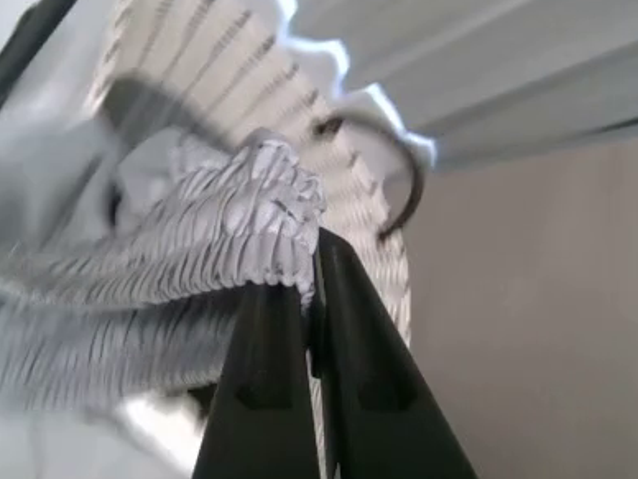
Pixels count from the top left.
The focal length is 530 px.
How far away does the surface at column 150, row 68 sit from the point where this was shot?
22.5 inches

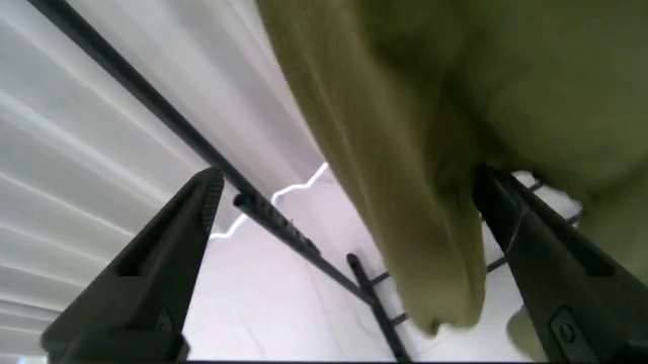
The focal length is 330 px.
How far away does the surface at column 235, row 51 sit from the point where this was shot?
38.1 inches

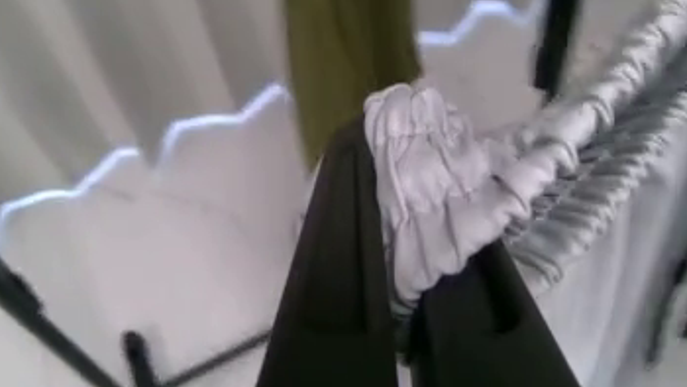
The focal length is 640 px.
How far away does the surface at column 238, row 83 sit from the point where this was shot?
56.5 inches

